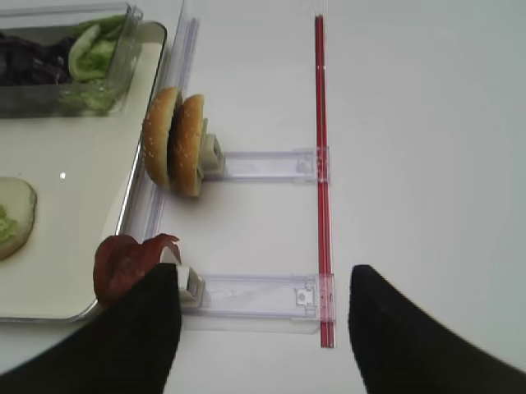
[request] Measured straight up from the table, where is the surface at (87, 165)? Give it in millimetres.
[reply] 0 mm
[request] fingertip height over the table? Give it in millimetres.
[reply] 221 mm
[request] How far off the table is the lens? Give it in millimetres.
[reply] 340 mm
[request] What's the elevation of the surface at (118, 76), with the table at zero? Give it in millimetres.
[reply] 28 mm
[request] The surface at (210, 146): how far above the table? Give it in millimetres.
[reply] 42 mm
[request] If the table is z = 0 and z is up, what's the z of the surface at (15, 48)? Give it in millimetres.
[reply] 38 mm
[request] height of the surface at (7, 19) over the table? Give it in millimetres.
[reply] 38 mm
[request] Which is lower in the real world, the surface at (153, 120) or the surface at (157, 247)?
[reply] The surface at (157, 247)
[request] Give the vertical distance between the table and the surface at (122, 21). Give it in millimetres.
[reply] 41 mm
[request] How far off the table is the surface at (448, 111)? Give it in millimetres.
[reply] 0 mm
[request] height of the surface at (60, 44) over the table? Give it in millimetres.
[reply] 15 mm
